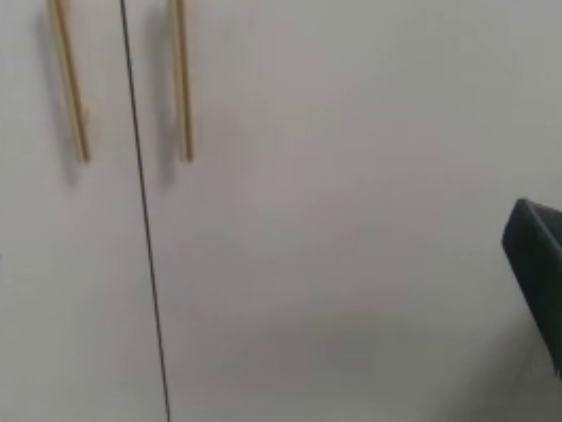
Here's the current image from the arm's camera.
How far from the camera would you say the closed cabinet doors seen at (121, 185) is?
(A) 584 mm
(B) 874 mm
Answer: A
Pick the farther one: the spot at (90, 96) or the spot at (153, 314).
(A) the spot at (153, 314)
(B) the spot at (90, 96)
Answer: A
Which one's further back, the spot at (493, 179) or the spot at (90, 119)?
(A) the spot at (90, 119)
(B) the spot at (493, 179)
Answer: B
In this picture, how far from the camera is the spot at (465, 327)?
(A) 419 mm
(B) 231 mm
(C) 127 mm
(D) 763 mm
Answer: D
From the camera, how far is the spot at (128, 336)?
(A) 1020 mm
(B) 715 mm
Answer: B
what is distance between the closed cabinet doors seen at (121, 185) and the spot at (90, 119)
(A) 71 mm
(B) 33 mm
(C) 7 mm
(D) 15 mm
Answer: A
